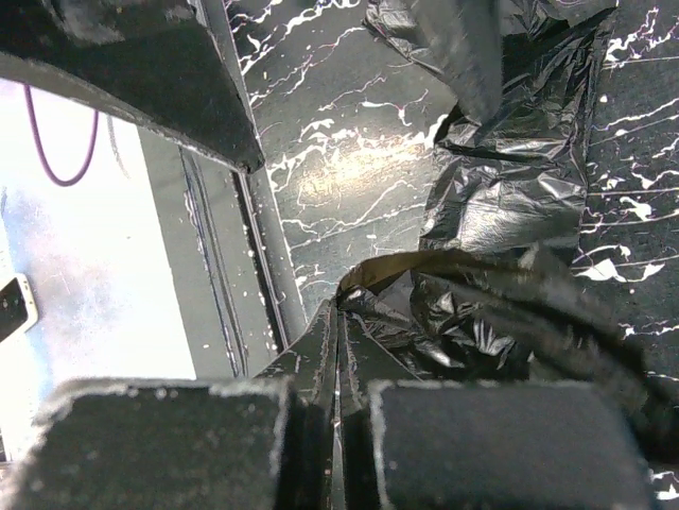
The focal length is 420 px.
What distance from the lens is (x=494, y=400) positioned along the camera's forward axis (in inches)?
1.32

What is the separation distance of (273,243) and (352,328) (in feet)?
1.06

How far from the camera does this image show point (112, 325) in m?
0.54

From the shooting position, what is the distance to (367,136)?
0.37 meters

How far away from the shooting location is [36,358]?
61.7 centimetres

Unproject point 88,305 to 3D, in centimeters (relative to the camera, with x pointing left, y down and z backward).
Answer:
(34.5, 6.2, -55.7)

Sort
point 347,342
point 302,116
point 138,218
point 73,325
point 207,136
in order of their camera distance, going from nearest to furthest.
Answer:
1. point 347,342
2. point 207,136
3. point 302,116
4. point 138,218
5. point 73,325

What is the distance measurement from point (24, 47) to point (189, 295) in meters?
0.40

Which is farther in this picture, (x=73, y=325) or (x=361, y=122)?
(x=73, y=325)

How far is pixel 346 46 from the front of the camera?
1.245ft

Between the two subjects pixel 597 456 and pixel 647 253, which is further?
pixel 647 253

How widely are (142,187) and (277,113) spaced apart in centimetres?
20.5

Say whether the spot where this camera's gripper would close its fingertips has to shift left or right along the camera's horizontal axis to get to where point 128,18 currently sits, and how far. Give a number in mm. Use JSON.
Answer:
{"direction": "left", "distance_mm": 62}

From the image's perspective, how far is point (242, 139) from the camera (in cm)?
15.6

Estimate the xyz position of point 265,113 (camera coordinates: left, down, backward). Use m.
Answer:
(0.079, -0.149, -0.422)

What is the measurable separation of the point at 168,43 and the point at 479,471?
0.15 metres

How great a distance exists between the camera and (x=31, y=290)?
615 mm

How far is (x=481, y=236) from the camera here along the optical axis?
0.33 metres

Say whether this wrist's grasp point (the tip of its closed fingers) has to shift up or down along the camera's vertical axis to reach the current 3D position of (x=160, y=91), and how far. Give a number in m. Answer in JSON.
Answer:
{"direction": "up", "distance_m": 0.072}

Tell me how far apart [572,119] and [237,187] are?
1.037 ft

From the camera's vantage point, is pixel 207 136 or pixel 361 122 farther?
pixel 361 122

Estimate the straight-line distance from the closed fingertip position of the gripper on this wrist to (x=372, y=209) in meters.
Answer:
0.24

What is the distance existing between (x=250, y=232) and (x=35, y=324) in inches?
16.64

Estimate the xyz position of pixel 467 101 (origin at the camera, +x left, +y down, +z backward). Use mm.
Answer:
(-30, -39, -101)

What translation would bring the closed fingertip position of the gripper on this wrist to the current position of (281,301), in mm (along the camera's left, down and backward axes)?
(62, 23, -277)

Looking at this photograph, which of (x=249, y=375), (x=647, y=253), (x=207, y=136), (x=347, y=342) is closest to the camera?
(x=347, y=342)

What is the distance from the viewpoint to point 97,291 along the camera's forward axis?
21.58 inches
